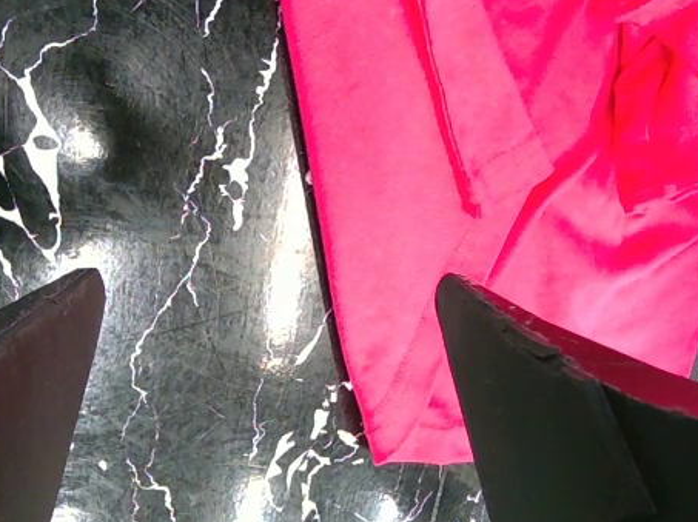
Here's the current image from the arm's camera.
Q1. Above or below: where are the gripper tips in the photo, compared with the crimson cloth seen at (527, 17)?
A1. Below

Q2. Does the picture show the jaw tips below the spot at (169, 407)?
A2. No

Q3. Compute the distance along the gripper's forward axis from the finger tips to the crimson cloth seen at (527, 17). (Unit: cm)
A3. Around 15.1 centimeters

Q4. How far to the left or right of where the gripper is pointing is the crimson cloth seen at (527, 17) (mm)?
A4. 109 millimeters right

